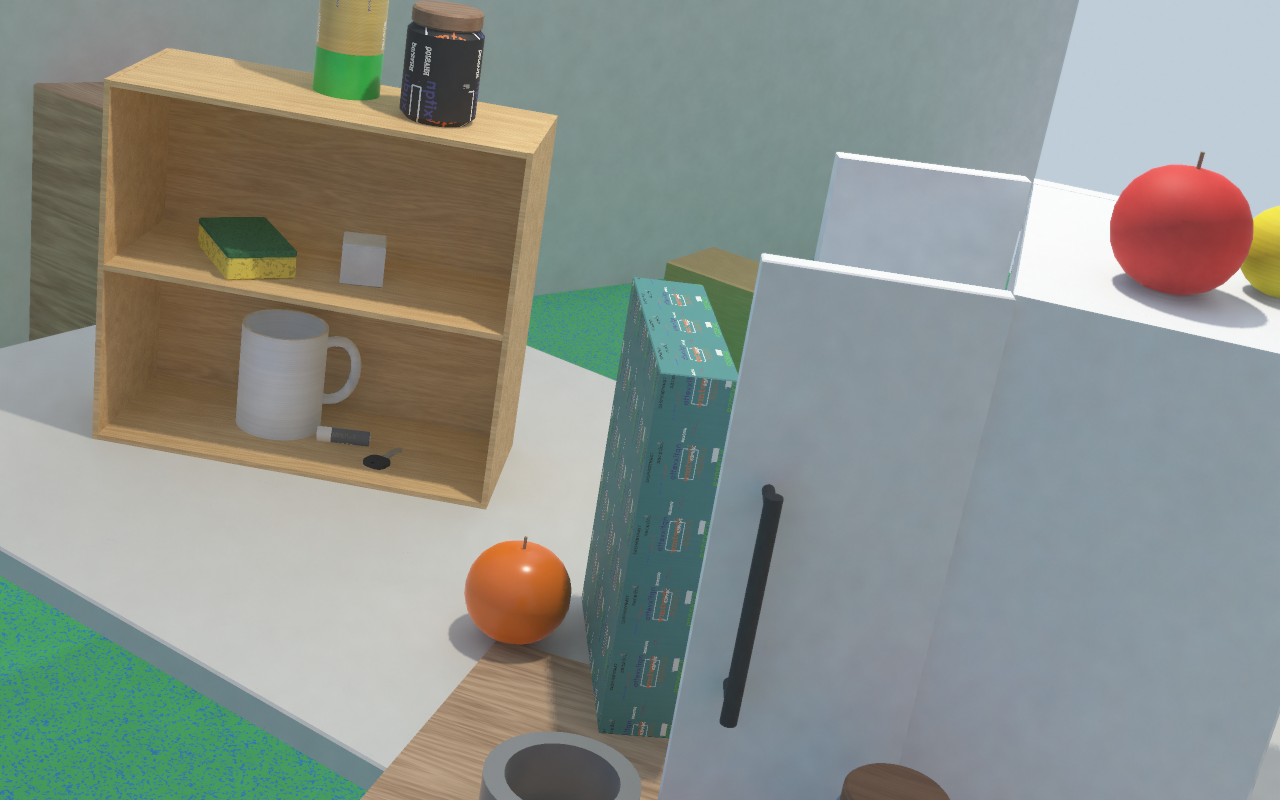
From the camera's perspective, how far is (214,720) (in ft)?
8.806

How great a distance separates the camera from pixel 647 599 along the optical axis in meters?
1.184

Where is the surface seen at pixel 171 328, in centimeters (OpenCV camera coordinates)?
(-46.4, -7.1, 166.3)

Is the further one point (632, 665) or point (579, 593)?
point (579, 593)

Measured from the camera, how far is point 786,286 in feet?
3.116

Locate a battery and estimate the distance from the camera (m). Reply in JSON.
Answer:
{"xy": [343, 436], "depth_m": 1.598}

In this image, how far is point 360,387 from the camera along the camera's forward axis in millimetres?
1668

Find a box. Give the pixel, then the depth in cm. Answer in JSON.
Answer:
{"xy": [655, 503], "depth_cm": 115.5}

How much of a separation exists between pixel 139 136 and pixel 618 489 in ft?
1.939

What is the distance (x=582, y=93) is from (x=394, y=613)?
3.452 m

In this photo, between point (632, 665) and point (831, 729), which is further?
point (632, 665)

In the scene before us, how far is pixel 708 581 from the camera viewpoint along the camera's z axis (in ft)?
3.352

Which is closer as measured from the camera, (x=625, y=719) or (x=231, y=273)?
(x=625, y=719)

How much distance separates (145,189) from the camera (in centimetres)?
155.4

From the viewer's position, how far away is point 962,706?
3.447ft

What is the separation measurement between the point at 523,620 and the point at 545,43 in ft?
11.148

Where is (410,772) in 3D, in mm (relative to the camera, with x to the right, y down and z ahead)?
(-157, 254, 1146)

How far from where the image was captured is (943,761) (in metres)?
1.067

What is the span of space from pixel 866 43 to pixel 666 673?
14.453 ft
